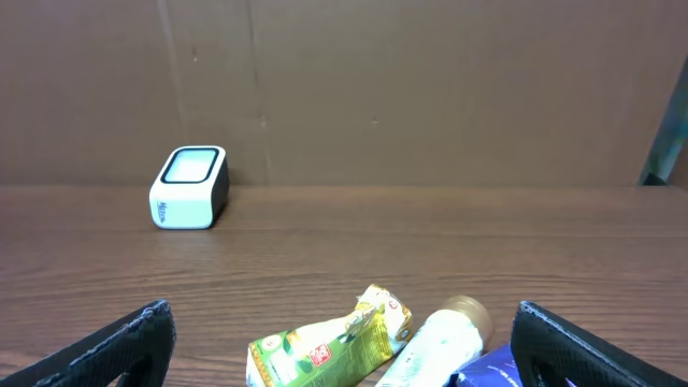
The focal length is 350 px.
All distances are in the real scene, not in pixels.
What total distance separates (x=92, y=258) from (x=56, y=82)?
1.210ft

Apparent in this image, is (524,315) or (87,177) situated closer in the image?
(524,315)

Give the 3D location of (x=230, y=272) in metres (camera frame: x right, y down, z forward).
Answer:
(-0.131, 0.096, 0.414)

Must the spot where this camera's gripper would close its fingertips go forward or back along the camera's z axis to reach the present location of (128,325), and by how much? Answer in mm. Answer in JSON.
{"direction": "back", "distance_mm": 18}

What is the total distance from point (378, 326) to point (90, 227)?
0.471 m

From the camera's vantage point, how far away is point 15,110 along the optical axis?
0.632 meters

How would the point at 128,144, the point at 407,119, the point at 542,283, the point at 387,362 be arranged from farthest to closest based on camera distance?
the point at 128,144 → the point at 407,119 → the point at 542,283 → the point at 387,362

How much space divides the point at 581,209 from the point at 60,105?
90.5 centimetres

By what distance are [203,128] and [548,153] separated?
1.999 ft

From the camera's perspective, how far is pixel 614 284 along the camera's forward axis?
0.382m

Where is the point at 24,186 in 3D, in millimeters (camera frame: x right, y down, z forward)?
(-612, -10, 667)

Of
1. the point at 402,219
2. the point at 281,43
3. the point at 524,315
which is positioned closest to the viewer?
the point at 524,315

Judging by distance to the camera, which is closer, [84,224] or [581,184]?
[84,224]

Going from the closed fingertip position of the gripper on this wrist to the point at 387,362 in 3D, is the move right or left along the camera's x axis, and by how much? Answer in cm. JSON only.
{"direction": "right", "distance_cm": 4.0}

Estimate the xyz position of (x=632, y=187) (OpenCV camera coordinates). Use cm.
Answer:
(51.4, -0.8, 60.8)

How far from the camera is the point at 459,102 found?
576mm

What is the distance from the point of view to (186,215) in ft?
1.625

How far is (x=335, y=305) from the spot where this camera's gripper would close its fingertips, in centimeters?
27.8

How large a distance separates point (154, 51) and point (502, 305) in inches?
24.76

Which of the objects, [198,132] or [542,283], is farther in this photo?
[198,132]

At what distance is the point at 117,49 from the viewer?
577 millimetres

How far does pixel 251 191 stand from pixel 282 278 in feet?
0.859

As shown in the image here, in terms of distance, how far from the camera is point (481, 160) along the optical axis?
61.4 cm

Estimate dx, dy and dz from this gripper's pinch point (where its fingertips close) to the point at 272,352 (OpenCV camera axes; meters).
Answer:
(-0.049, 0.081, 0.156)

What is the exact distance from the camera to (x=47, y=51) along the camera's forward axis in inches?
23.05

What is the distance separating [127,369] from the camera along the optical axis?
76mm

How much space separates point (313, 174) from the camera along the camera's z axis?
0.646 meters
